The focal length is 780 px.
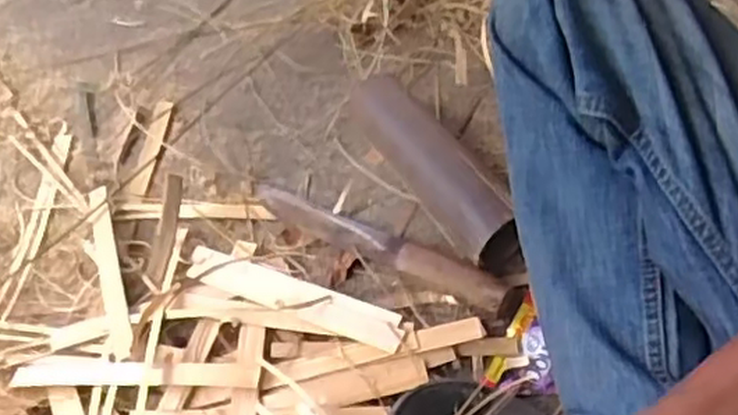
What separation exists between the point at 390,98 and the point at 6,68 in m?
0.494

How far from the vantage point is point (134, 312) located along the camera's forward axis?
2.464 feet

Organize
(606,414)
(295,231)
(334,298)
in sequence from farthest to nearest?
(295,231), (334,298), (606,414)

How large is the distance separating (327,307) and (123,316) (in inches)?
7.45

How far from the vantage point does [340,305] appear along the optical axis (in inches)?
29.08

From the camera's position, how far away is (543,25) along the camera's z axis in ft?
1.560

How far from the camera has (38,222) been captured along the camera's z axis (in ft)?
2.818

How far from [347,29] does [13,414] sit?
1.783ft

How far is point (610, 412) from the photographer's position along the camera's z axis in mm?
539

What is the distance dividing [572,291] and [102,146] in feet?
1.938

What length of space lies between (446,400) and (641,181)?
28.0 centimetres

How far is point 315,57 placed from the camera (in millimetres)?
964

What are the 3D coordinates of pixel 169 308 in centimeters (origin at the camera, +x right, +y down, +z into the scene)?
(-18.3, 9.5, 73.8)

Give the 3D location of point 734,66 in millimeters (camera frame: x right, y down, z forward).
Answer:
(218, -84, 454)

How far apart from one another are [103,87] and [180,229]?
0.253 meters

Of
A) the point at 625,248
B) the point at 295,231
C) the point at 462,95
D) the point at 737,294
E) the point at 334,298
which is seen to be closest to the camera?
the point at 737,294

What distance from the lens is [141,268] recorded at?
0.799 metres

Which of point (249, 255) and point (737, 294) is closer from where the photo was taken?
point (737, 294)

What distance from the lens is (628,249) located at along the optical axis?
48.8cm

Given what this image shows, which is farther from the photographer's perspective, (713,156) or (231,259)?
(231,259)

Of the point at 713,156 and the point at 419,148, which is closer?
the point at 713,156

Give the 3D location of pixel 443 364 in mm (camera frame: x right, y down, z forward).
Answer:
(69, 144, 704)

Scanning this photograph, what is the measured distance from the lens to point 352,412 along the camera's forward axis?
0.674m
